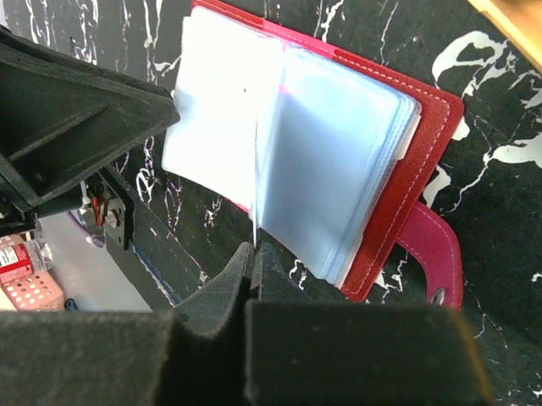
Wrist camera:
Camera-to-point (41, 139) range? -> approximately 6.5in
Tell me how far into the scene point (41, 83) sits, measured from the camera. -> approximately 6.3in
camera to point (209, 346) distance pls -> approximately 1.7in
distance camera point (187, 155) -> approximately 9.0in
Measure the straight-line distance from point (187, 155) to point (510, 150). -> approximately 6.7in
